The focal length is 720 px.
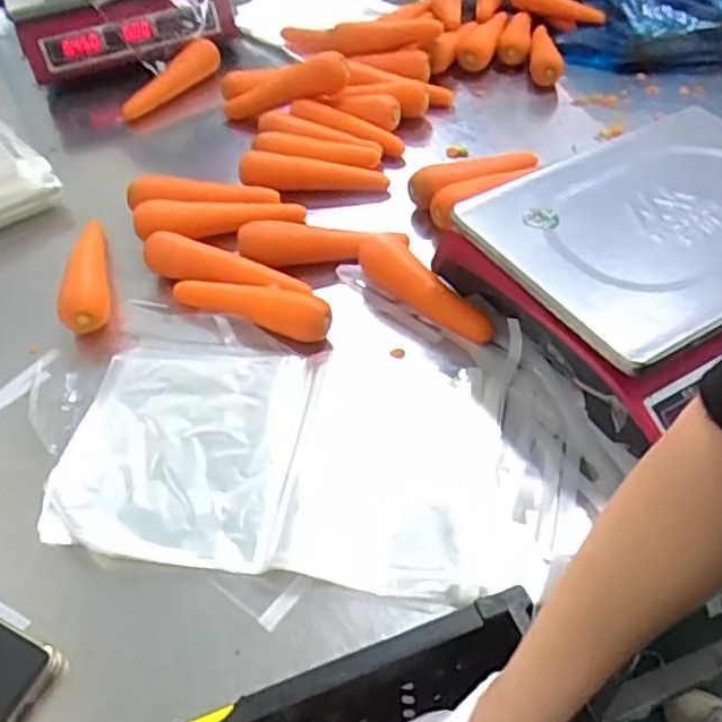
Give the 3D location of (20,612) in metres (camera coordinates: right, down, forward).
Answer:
(-0.241, 0.179, 0.509)

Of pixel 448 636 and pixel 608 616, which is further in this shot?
pixel 448 636

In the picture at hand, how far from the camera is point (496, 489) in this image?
53.7 cm

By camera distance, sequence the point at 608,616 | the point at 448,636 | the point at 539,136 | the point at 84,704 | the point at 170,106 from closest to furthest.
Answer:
the point at 608,616 → the point at 448,636 → the point at 84,704 → the point at 539,136 → the point at 170,106

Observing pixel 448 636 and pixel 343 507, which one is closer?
pixel 448 636

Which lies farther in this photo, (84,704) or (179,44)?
(179,44)

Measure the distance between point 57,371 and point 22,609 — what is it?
230 mm

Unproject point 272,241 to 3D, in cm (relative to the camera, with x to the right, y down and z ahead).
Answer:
(-9.0, -12.0, 72.7)

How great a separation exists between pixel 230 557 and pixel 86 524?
111 millimetres

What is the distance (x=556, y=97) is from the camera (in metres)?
0.96

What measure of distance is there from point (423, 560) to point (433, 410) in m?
0.14

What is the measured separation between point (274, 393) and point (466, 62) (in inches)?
25.61

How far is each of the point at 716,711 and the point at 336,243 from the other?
3.172 feet

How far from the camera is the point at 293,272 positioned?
0.73m

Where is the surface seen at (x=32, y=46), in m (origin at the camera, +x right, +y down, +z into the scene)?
(-0.492, -0.470, 1.089)

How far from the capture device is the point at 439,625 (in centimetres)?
42.7

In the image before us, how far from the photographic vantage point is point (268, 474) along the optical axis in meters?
0.56

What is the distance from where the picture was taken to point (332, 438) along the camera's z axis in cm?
58.3

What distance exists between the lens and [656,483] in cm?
31.6

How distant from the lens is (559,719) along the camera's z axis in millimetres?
351

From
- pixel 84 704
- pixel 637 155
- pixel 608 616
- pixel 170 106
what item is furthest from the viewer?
pixel 170 106

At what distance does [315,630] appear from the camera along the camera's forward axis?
0.48 meters

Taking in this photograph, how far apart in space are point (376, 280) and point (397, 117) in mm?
298
